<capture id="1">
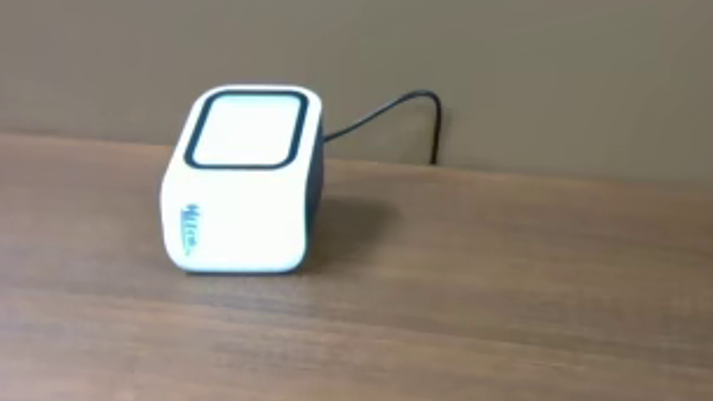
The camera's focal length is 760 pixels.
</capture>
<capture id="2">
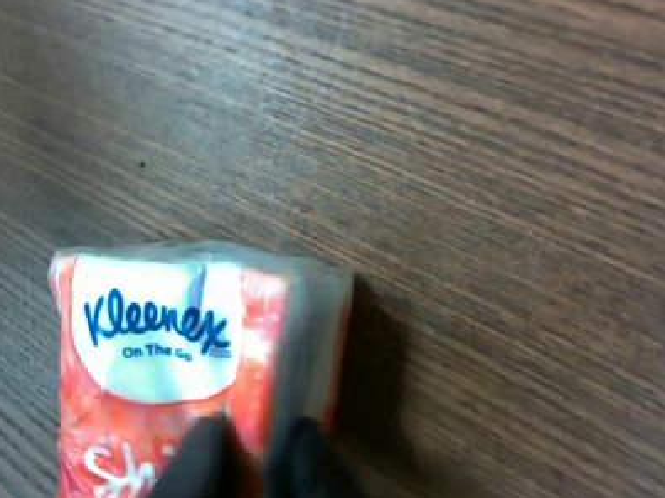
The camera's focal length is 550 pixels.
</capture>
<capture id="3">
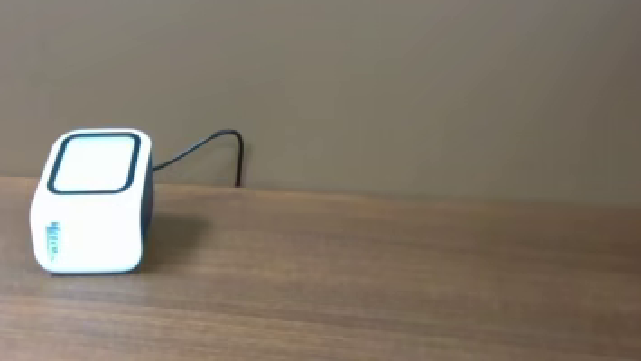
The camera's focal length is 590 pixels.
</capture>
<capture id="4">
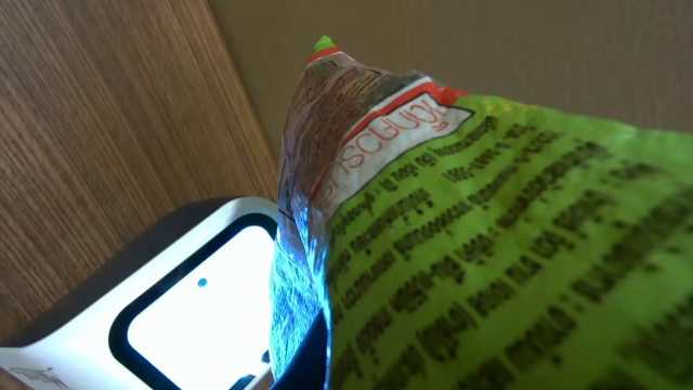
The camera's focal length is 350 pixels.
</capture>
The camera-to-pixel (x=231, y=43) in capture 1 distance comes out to 26.1 inches.
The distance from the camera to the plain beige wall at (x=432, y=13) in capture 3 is 22.1 inches.
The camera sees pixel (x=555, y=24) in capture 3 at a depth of 22.0 inches.
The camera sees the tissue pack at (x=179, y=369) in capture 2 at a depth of 3.5 inches.
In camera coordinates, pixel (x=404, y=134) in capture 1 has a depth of 25.7 inches.
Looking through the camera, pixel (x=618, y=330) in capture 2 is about 3.6 inches away.
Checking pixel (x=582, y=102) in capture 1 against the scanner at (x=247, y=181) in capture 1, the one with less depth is the scanner at (x=247, y=181) in capture 1.
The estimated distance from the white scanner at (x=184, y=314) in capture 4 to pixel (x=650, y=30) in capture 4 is 9.2 inches.
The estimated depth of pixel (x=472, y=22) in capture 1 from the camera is 23.2 inches.
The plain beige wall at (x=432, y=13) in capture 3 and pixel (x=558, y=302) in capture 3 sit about 11.0 inches from each other.
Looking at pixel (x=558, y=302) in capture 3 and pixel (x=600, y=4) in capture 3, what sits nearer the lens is pixel (x=558, y=302) in capture 3.
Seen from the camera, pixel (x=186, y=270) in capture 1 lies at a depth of 20.3 inches.
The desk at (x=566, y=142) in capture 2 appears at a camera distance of 3.6 inches.
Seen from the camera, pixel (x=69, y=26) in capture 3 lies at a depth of 23.2 inches.
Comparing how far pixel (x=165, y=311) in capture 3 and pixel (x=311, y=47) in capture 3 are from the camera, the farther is pixel (x=311, y=47) in capture 3.
